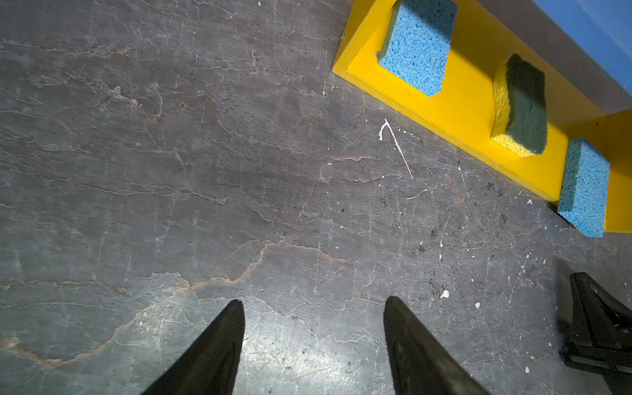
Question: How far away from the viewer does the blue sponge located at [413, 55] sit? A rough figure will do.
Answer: It's 24 centimetres away.

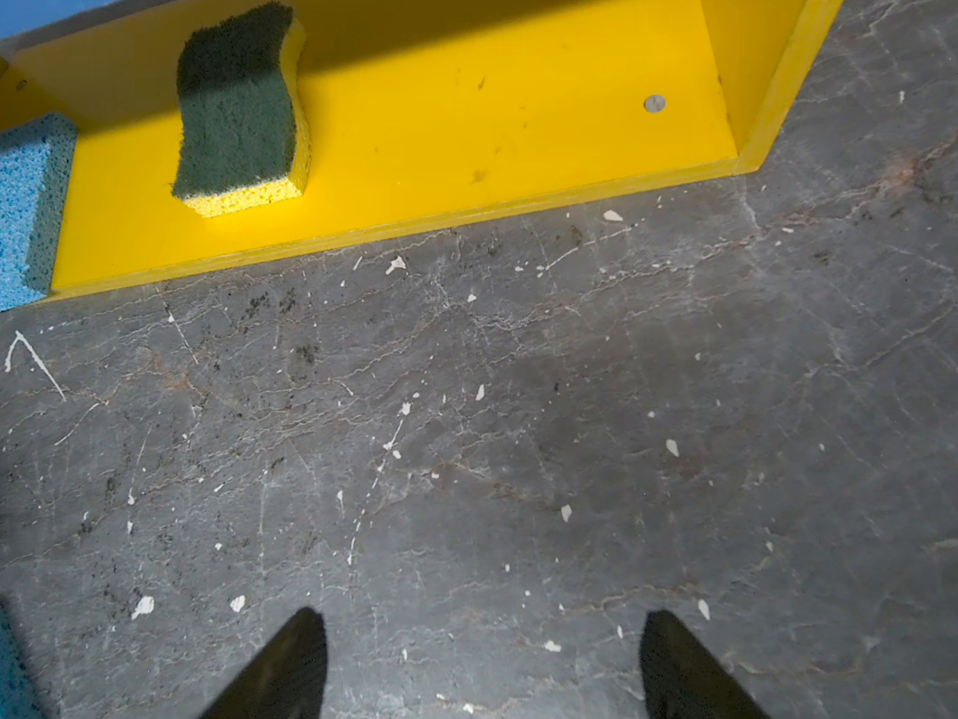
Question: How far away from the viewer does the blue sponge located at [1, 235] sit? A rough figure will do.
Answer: It's 29 centimetres away.

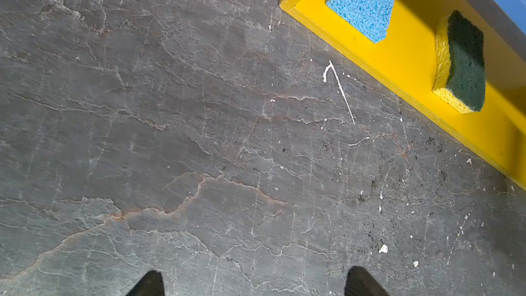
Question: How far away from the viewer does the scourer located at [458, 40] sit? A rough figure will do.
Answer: It's 35 centimetres away.

